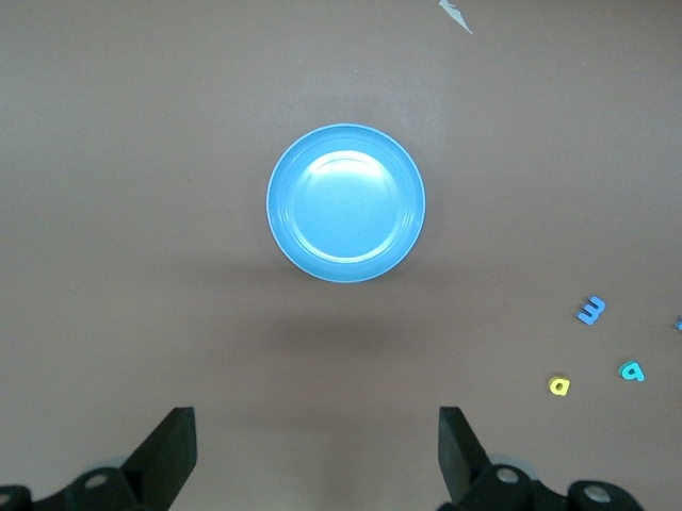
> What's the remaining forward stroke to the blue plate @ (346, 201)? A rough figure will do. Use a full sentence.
The axial distance from the jaws to the blue plate is 0.38 metres.
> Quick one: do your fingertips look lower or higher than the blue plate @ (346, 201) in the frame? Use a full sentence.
The fingertips are lower in the frame.
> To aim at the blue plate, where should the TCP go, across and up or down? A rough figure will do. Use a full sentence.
The in-plane displacement between the gripper axis and the blue plate amounts to 0.01 metres to the right and 0.10 metres up.
